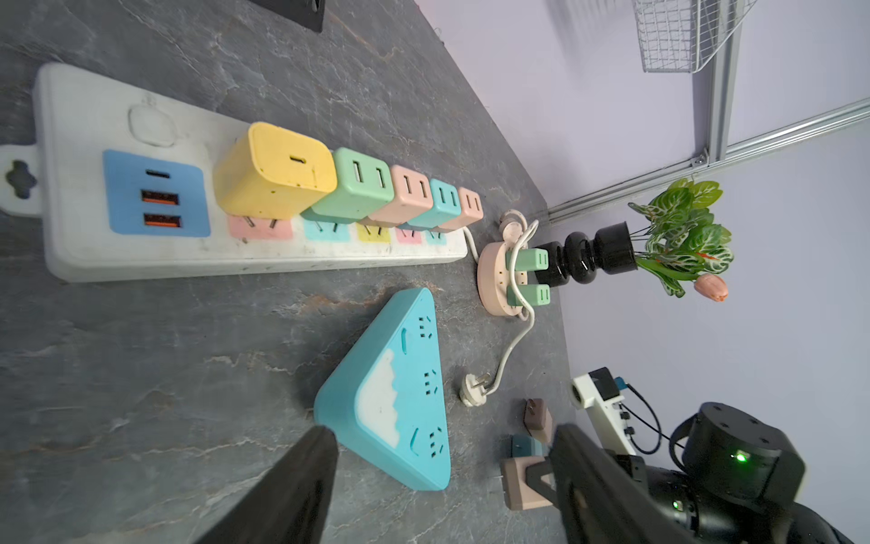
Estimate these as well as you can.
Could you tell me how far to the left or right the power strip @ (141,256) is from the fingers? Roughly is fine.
Left by 12 cm

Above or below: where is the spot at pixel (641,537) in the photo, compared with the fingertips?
Below

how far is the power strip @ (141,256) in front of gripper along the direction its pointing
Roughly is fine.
~5 cm

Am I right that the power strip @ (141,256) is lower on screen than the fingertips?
No

